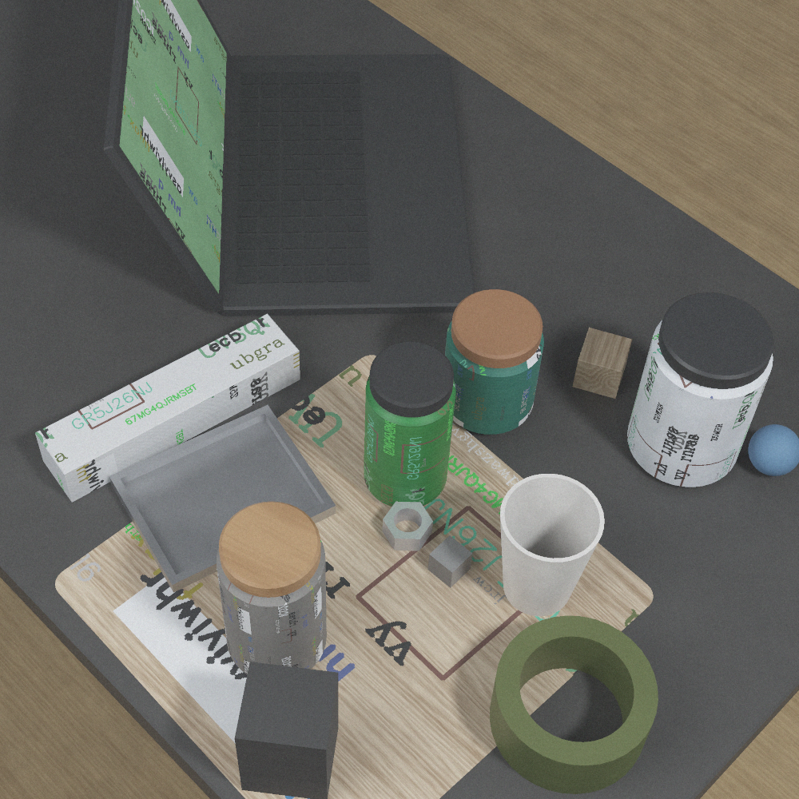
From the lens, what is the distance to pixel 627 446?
113.8 cm

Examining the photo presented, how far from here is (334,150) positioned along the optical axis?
1.31 meters

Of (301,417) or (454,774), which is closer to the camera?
(454,774)

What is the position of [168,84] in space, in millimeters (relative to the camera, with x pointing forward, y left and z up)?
(1191, 189, 259)

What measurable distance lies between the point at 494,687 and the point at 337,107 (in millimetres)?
604

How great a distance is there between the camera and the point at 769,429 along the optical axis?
3.629 ft

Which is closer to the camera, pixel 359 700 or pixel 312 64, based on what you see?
pixel 359 700

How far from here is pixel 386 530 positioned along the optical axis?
42.23 inches

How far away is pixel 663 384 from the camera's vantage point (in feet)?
3.41

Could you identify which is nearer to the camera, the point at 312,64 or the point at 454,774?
the point at 454,774

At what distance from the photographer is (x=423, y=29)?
2.74 metres

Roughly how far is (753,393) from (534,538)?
187 millimetres

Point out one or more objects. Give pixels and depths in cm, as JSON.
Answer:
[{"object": "cube", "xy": [450, 561], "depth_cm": 104.5}]

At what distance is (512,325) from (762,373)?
0.604 ft

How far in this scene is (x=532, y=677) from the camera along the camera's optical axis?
1015mm

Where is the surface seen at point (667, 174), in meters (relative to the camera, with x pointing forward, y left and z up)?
(2.531, -0.467, 0.392)

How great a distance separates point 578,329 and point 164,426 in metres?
0.35

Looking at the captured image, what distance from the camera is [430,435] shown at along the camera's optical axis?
1.02 m
